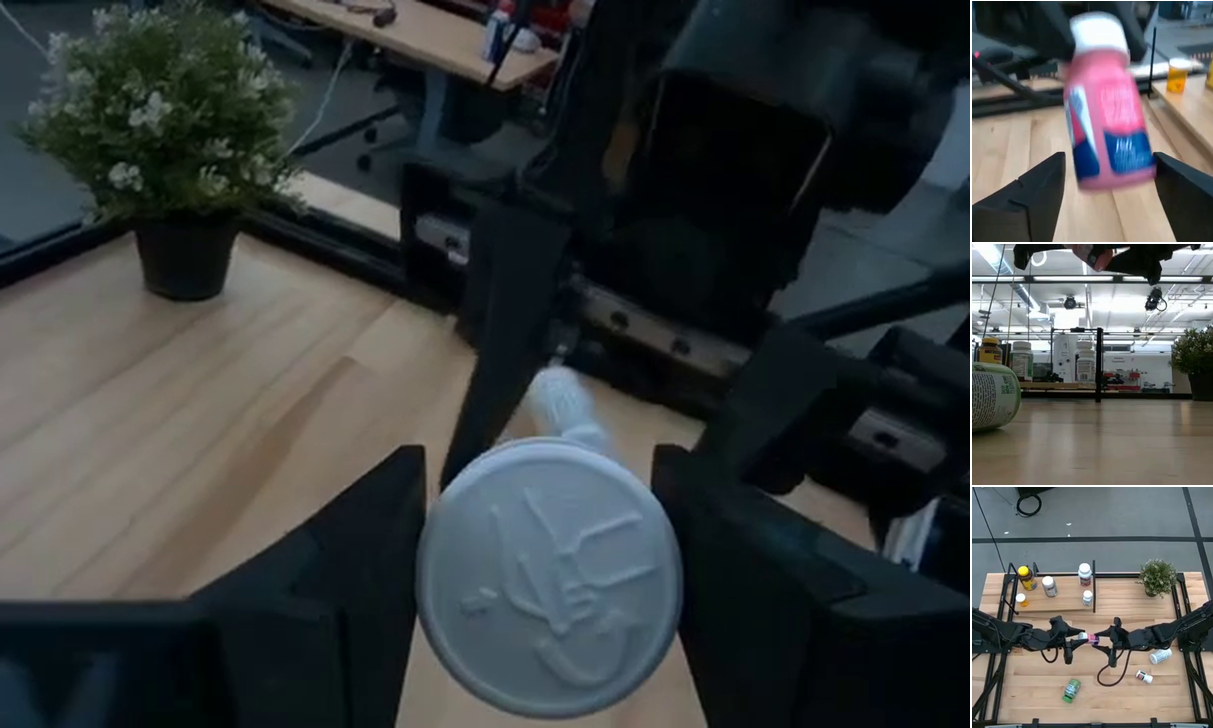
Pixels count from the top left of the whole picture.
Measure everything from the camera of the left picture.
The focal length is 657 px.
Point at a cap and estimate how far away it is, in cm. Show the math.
Location: (547, 577)
Opposite edges: (427, 634), (648, 490)
Size in the image = √((648 - 427)² + (634 - 490)²) = 264 px
Actual size ≈ 3.7 cm
Distance = focal length · actual size / size in the image = 657 · 3.7 / 264 = 9.2 cm
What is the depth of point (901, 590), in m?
0.062
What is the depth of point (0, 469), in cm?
38.1
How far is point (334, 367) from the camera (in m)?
0.545
